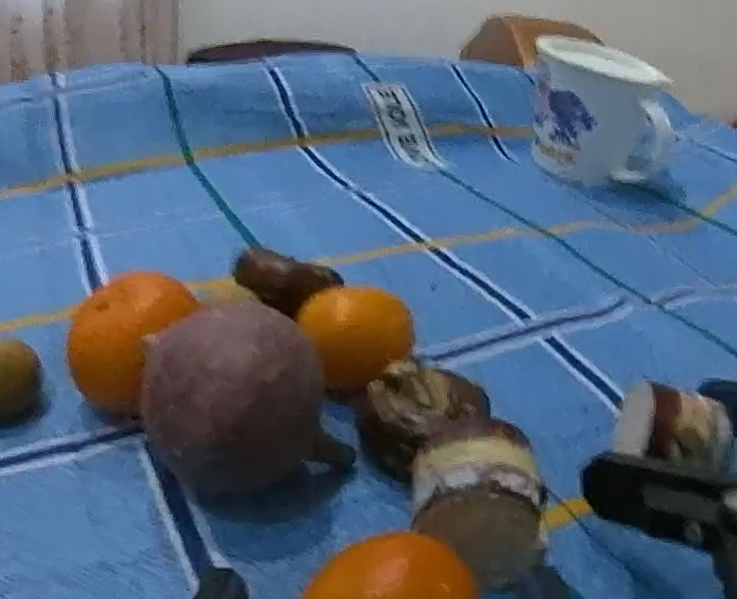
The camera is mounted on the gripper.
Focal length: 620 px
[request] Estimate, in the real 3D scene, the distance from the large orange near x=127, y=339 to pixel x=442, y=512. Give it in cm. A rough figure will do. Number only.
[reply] 10
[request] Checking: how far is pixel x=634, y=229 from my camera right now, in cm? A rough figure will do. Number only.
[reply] 37
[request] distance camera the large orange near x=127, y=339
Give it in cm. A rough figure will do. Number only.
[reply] 17
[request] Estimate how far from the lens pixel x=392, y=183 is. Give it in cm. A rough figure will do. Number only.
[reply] 38
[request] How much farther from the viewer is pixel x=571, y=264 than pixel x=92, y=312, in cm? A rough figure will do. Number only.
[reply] 12
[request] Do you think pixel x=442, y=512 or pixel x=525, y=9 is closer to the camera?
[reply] pixel x=442, y=512
